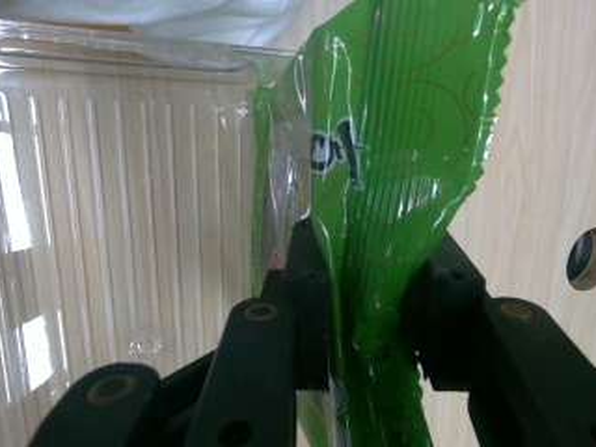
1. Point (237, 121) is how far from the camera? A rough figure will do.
0.20 m
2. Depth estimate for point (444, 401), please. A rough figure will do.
0.28 m
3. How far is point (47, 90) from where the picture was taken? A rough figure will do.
0.17 m
